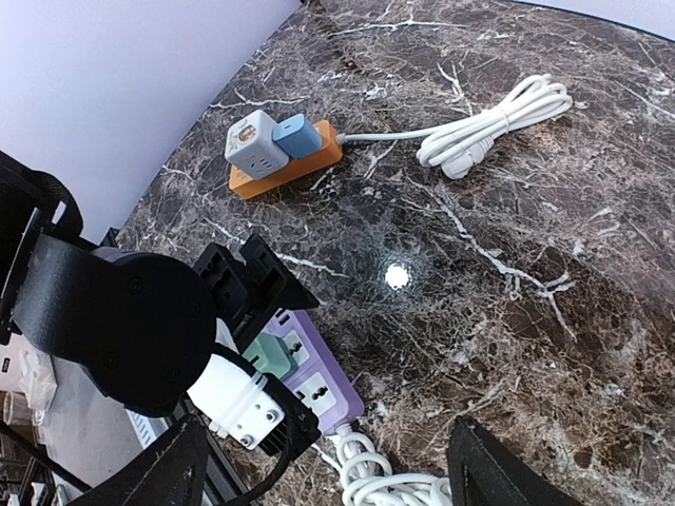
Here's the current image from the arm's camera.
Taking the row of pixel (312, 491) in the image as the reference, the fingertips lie above it.
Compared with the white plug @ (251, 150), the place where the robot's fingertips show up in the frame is lower.
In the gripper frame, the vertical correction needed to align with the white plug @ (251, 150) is 2.5cm up.
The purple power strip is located 21.3cm from the end effector's fingertips.
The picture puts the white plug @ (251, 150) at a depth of 39.0cm.
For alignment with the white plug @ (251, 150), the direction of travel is left.
